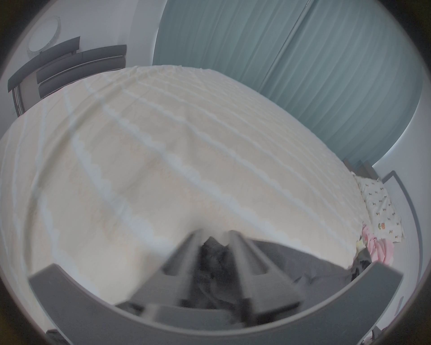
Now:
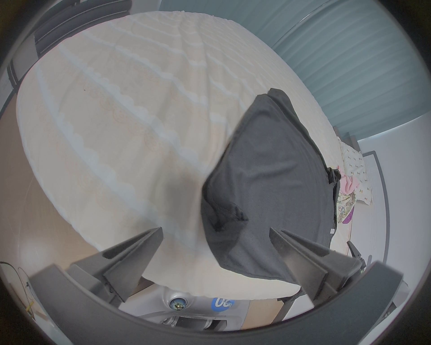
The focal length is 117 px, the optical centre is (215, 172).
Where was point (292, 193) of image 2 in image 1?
out of view
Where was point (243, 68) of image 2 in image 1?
[145, 137]
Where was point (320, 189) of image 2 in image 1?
out of view
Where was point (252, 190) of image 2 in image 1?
out of view
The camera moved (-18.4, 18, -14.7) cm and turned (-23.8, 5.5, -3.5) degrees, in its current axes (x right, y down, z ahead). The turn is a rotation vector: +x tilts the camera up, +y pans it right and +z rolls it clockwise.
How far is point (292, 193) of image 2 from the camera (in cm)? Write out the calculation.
Match in image 1: out of view, so can't triangulate
Depth by eye ≈ 21.0 cm
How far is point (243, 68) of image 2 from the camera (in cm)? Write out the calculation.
Match in image 1: (145, 137)
Lens distortion: too large to triangulate
Depth by eye ≈ 24.9 cm
